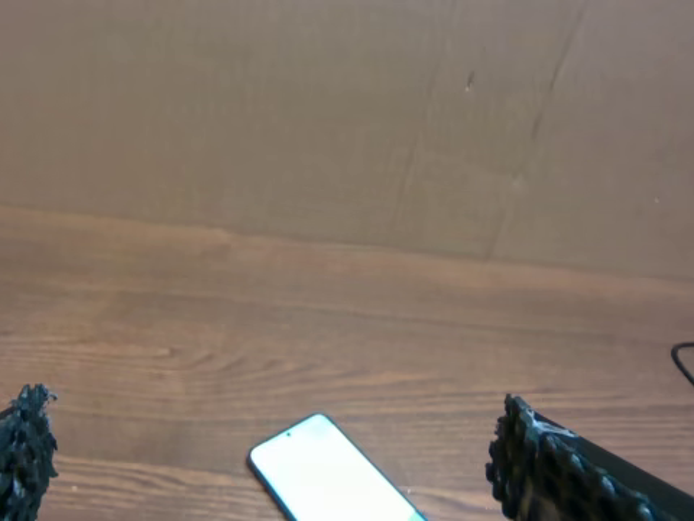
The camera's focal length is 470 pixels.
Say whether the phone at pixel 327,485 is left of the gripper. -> No.
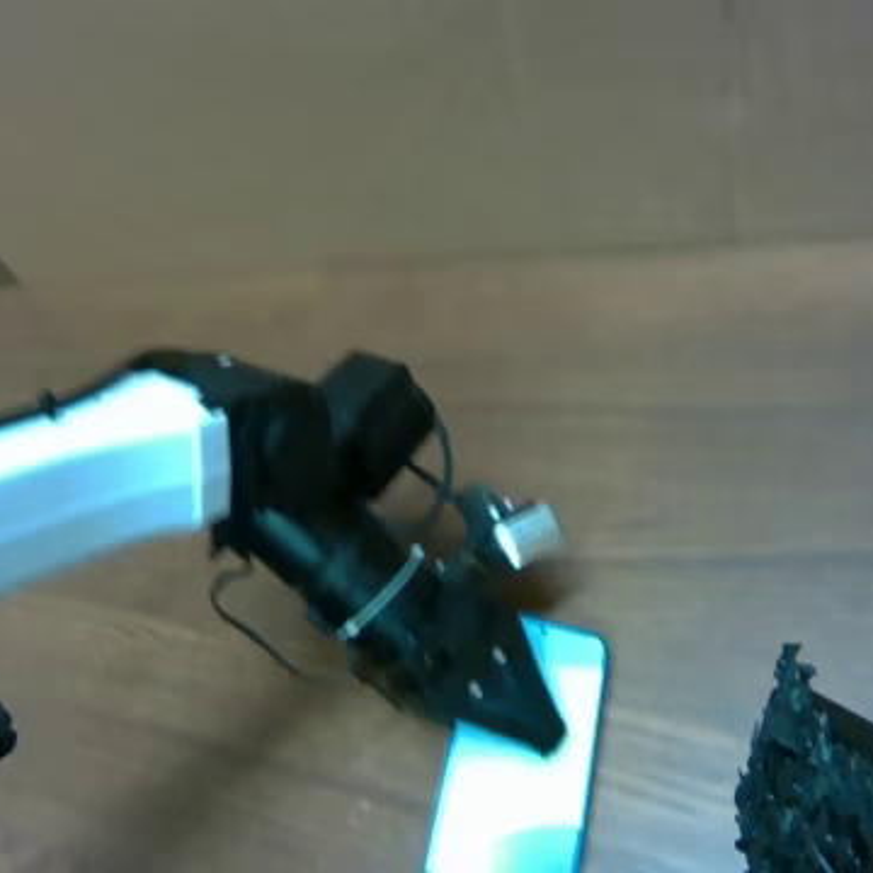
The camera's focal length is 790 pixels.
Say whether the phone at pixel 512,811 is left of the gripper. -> No.
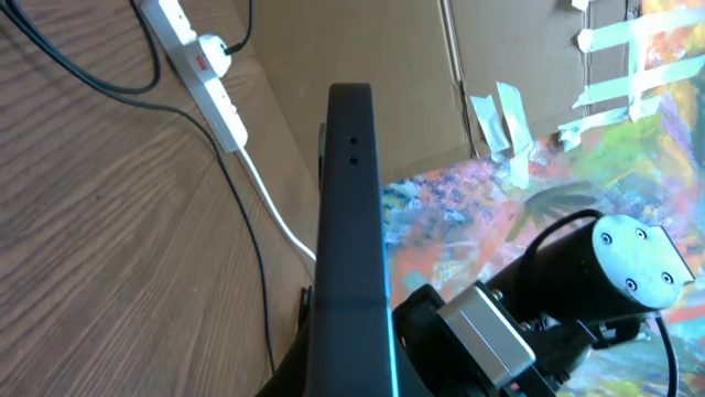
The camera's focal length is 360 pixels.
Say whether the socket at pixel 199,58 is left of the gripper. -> Yes.
